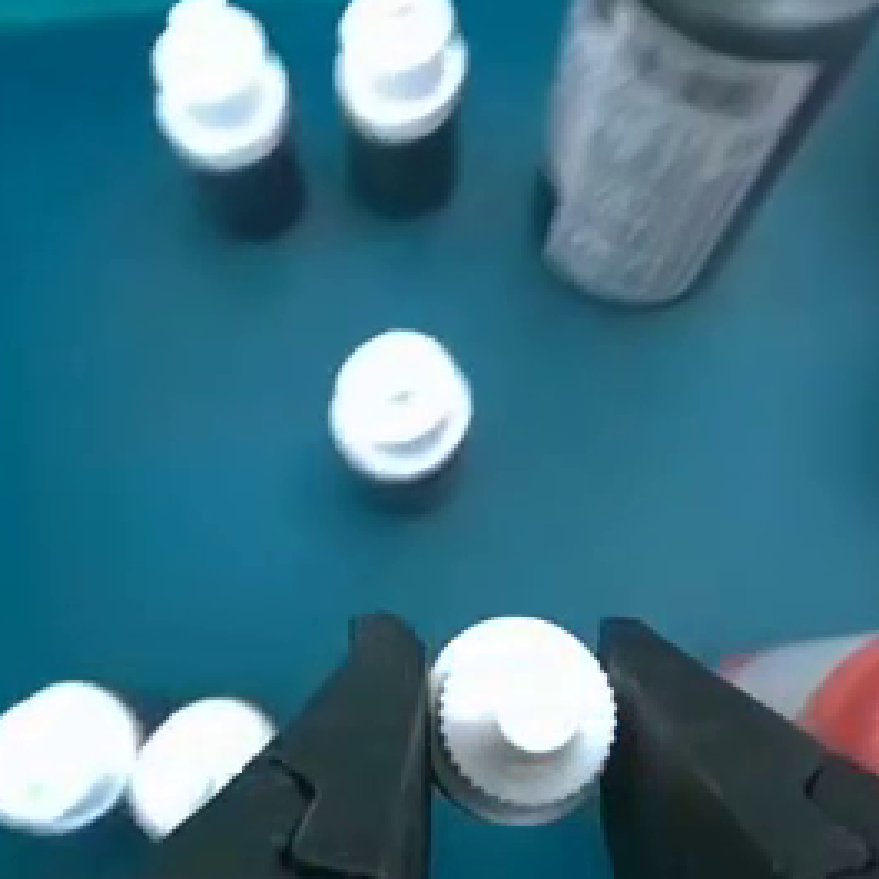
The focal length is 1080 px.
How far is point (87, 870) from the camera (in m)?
0.16
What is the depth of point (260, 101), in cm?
15.3
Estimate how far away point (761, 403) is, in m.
0.18
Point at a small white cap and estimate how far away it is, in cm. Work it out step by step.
Pixel: (58, 744)
Edge pixels: (21, 705), (96, 818)
Span in pixels = √((96 − 21)² + (818 − 705)²) = 136 px
Physical span ≈ 1.6 cm
Depth = focal length × physical span ÷ span in pixels = 1080 × 1.6 ÷ 136 = 12.7 cm
